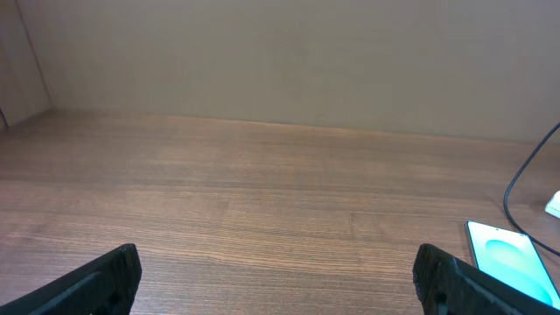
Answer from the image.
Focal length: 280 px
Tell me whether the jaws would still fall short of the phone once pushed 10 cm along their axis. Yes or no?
yes
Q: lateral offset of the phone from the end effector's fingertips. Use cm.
About 26.1 cm to the right.
